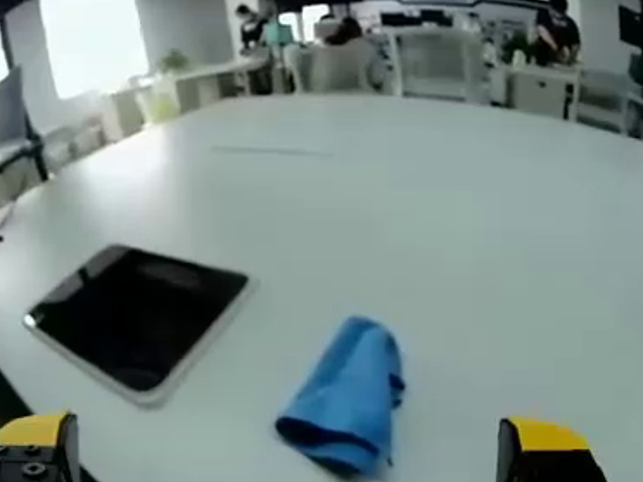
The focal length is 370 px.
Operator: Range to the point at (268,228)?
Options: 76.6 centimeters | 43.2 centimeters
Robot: 43.2 centimeters
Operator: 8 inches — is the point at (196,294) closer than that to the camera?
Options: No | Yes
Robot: No
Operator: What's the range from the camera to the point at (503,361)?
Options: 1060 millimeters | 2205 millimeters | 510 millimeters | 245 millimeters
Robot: 245 millimeters
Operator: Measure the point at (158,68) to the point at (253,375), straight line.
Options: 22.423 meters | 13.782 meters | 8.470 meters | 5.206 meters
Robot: 5.206 meters
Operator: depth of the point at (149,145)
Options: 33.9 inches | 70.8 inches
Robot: 33.9 inches
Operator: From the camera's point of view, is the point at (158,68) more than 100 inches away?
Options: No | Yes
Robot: Yes
